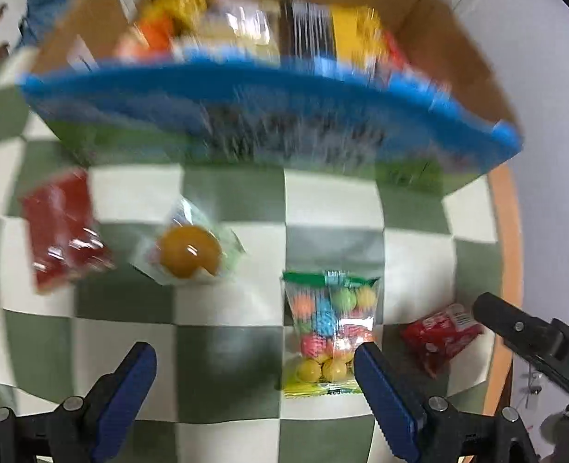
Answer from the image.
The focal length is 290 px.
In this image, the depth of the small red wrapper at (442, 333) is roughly 18.4 centimetres.
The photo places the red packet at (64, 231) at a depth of 15.0 centimetres.
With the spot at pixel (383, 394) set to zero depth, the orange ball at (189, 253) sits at 7.8 centimetres.
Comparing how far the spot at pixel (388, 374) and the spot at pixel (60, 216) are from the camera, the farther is the spot at pixel (60, 216).
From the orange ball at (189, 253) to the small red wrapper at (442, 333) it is 19.0 centimetres.
